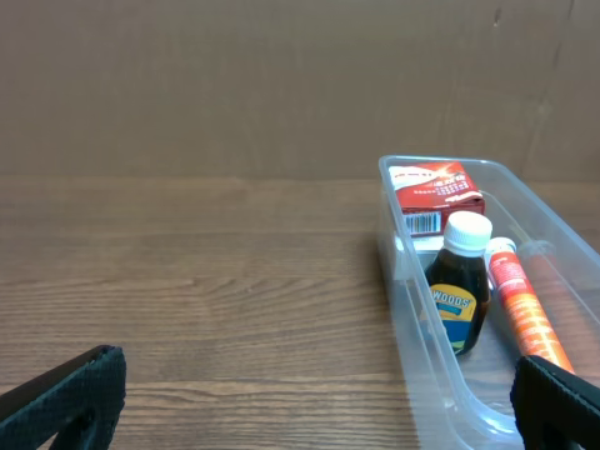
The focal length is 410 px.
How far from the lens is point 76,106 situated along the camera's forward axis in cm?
55.4

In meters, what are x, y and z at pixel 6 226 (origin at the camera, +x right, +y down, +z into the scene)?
(-0.336, 0.002, 0.477)

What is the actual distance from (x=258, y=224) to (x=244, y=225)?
0.016 metres

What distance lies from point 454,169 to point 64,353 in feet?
1.188

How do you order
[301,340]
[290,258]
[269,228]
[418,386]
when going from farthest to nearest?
[269,228] > [290,258] > [301,340] > [418,386]

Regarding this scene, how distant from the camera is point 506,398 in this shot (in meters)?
0.281

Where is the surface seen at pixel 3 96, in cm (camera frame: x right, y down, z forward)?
(-38.9, -16.8, 54.5)

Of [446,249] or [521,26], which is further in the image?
[521,26]

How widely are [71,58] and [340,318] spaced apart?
46.9 cm

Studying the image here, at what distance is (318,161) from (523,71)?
31.0 cm

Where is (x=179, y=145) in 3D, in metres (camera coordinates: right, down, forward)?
(-0.171, -0.113, 0.585)

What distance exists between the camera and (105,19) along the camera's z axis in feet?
1.645

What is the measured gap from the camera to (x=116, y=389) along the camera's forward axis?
9.4 centimetres

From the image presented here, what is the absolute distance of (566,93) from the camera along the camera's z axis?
560 millimetres

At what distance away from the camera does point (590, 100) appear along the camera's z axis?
56.6 cm

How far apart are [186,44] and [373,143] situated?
0.924ft

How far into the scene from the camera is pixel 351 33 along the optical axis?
51.6cm

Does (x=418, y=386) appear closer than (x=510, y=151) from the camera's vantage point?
Yes

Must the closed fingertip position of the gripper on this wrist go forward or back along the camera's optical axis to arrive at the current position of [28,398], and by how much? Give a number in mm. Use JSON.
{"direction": "back", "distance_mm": 26}

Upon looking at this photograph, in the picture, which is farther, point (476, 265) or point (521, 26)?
point (521, 26)

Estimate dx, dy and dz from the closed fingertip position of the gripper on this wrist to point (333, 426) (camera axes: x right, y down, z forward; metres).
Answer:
(0.018, 0.098, 0.167)

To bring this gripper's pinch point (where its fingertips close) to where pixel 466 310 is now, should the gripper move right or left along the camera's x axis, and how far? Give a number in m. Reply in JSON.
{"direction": "right", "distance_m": 0.117}

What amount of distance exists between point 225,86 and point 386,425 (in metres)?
0.452

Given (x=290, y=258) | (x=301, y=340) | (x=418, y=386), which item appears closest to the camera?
(x=418, y=386)

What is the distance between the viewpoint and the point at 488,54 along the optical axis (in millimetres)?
532

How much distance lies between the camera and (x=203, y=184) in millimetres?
588

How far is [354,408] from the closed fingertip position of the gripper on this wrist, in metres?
0.205
